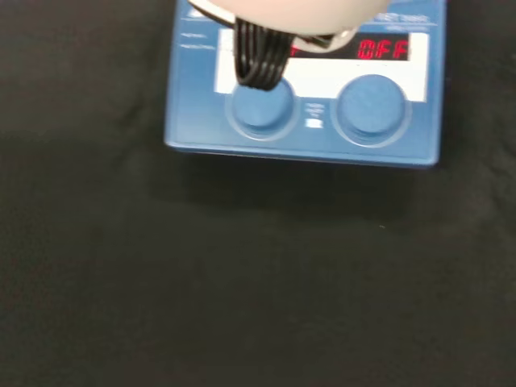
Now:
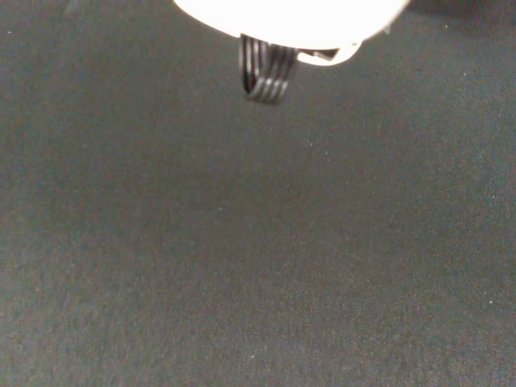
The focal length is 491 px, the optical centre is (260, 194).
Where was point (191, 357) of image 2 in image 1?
out of view
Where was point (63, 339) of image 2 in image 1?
out of view
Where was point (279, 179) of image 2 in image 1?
[267, 350]
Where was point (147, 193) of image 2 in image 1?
[162, 369]
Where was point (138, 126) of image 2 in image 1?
[156, 314]
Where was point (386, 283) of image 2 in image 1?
out of view
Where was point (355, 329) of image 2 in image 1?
out of view
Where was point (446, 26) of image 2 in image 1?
[379, 227]
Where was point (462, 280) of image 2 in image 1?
out of view
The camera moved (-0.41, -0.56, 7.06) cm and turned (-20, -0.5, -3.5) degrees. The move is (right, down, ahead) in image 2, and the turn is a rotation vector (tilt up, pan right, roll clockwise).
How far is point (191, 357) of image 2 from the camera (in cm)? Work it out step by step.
Same point in image 1: out of view, so can't triangulate
Depth by eye: about 20.7 cm
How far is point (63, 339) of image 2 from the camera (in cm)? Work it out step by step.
Same point in image 1: out of view, so can't triangulate
Depth by eye: about 21.2 cm
